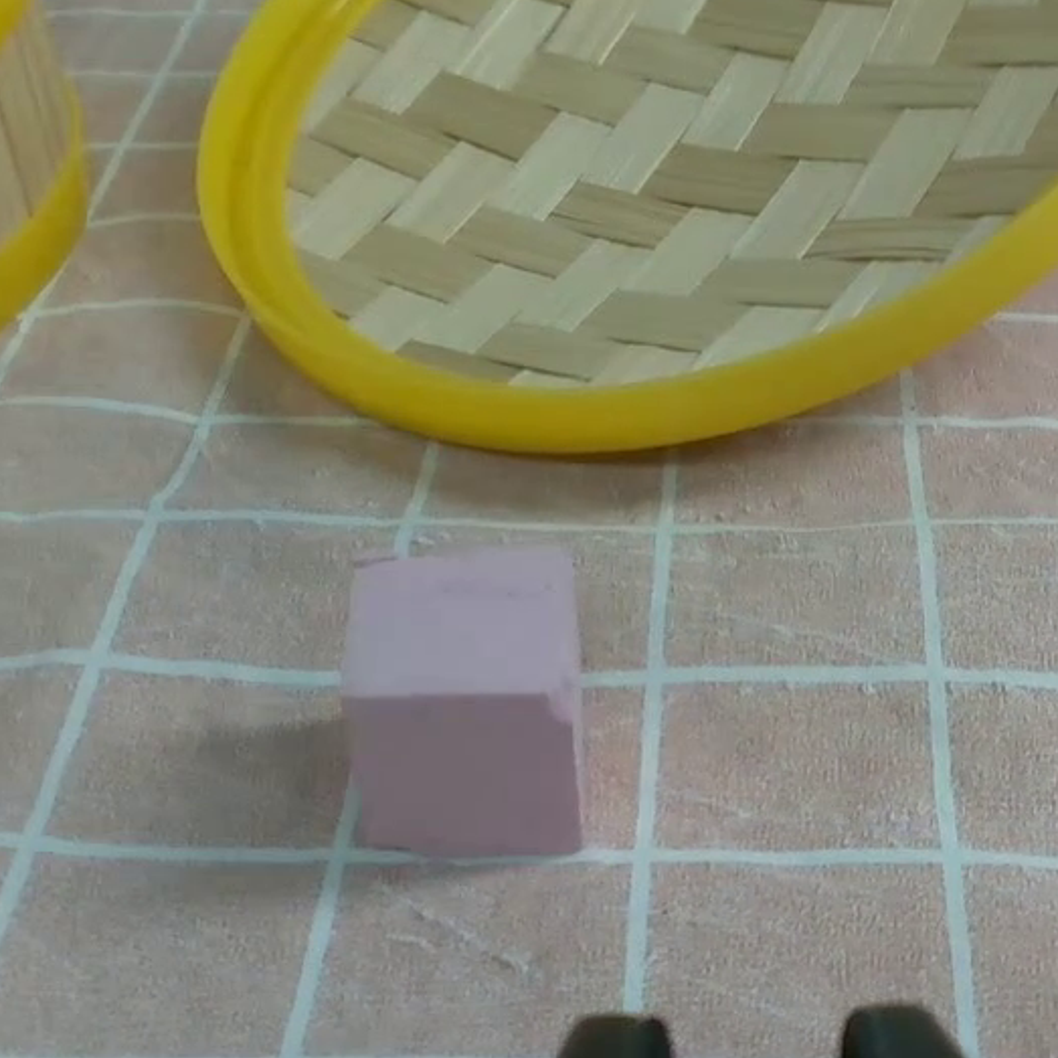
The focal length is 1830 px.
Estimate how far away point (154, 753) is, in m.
0.31
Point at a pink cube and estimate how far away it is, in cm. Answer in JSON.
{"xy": [466, 700], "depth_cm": 27.2}
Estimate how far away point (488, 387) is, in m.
0.37
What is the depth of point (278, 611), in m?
0.34
